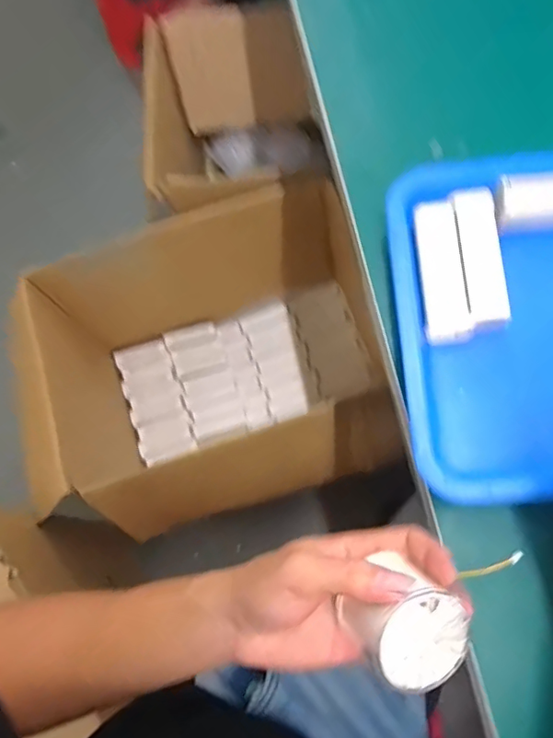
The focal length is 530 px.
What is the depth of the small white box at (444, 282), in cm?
42.1
